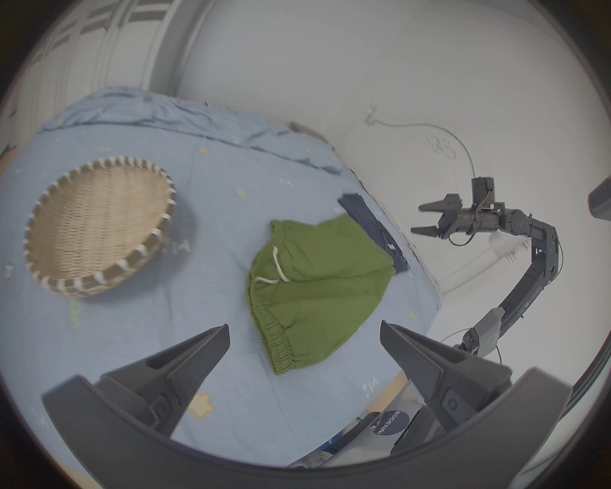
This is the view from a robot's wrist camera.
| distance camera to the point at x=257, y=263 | 10.4 inches |
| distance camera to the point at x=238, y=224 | 13.5 inches |
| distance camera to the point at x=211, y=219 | 12.3 inches |
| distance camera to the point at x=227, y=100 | 42.6 inches |
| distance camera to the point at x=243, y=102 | 45.2 inches |
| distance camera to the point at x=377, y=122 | 40.9 inches |
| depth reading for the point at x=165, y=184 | 8.4 inches |
